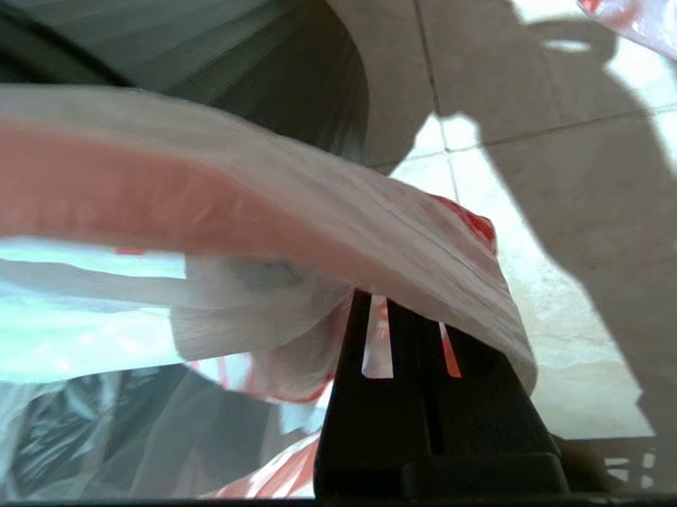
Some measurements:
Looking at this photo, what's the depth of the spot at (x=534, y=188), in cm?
About 36.9 cm.
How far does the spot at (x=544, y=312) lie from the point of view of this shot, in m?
About 0.449 m.
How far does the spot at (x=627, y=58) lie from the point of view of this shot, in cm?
About 29.7 cm.
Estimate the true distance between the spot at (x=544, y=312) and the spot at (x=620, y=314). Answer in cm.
About 7.4 cm.
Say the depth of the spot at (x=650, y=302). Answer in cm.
About 41.9 cm.
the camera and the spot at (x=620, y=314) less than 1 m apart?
Yes.
